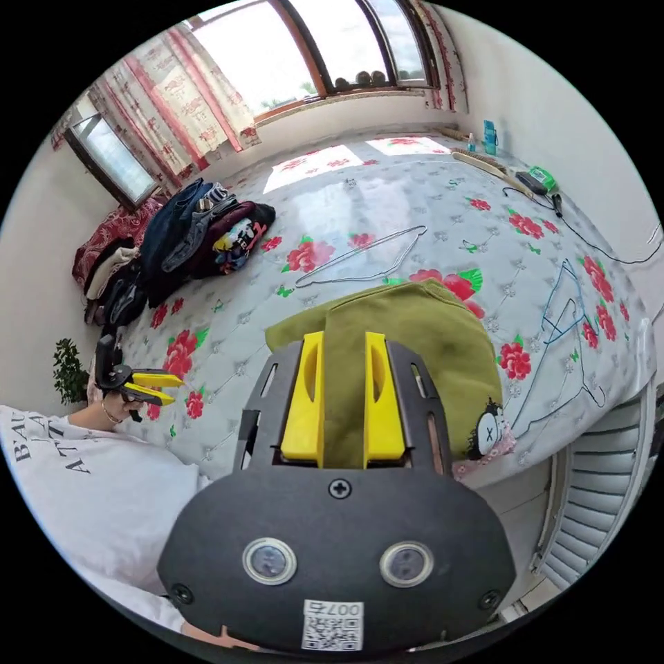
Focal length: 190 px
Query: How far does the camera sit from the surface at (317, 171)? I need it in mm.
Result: approx. 891 millimeters
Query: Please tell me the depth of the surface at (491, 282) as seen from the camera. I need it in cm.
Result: approx. 39.6 centimeters
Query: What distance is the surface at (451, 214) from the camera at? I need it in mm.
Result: approx. 521 millimeters
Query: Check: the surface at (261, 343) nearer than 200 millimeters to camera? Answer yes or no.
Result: no
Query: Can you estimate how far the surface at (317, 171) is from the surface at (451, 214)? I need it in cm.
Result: approx. 82.0 centimeters
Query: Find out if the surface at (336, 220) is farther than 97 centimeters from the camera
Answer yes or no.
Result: no
